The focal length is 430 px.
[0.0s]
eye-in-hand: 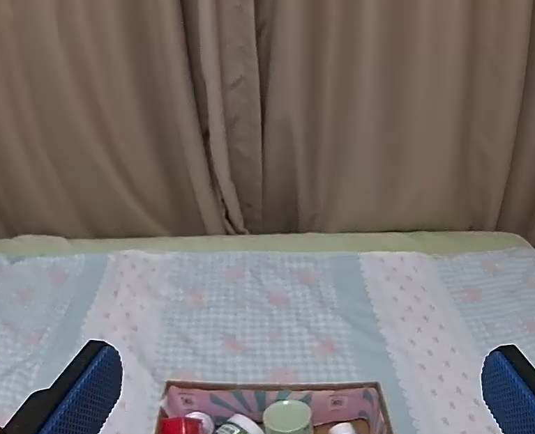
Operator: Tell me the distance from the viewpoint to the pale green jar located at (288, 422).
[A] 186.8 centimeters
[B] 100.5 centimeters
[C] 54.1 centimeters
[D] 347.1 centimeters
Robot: C
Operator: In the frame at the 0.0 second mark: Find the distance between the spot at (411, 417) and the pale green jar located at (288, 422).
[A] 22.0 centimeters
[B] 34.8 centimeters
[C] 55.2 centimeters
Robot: A
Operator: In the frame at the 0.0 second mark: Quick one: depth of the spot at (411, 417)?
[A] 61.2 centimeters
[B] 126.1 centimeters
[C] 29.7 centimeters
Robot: A
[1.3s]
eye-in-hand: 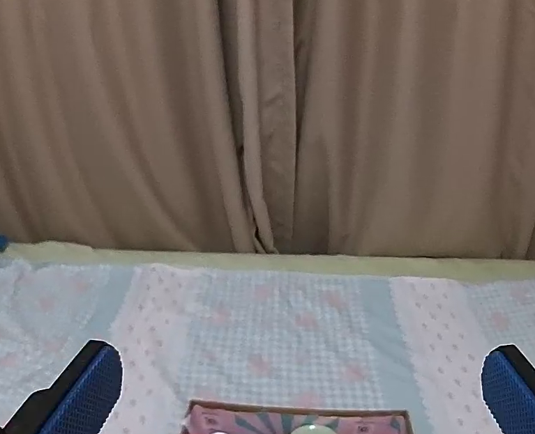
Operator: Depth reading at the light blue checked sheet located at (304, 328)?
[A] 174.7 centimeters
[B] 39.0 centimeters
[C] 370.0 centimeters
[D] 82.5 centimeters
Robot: D
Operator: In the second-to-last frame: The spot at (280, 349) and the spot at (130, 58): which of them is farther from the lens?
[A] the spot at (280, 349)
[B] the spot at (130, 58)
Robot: B
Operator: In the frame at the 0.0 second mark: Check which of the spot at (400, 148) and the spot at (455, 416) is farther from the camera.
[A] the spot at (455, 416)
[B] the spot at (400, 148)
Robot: B
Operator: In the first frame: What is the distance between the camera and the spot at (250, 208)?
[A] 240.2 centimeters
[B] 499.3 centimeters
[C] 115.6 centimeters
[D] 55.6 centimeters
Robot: C
